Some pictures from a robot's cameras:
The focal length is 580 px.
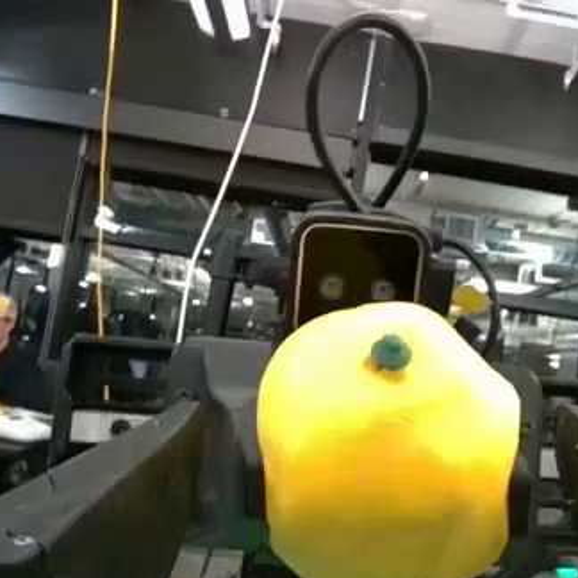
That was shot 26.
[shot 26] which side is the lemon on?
right
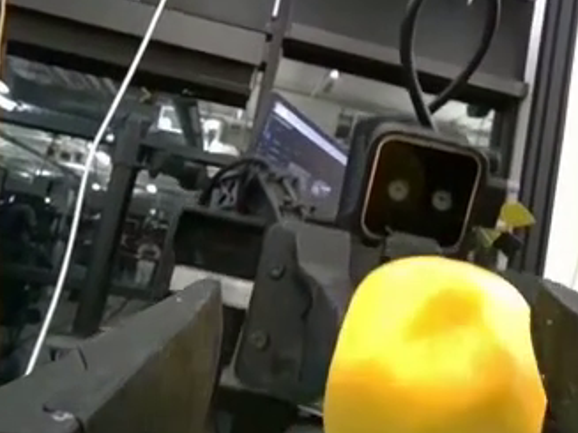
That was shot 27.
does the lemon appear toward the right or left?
right
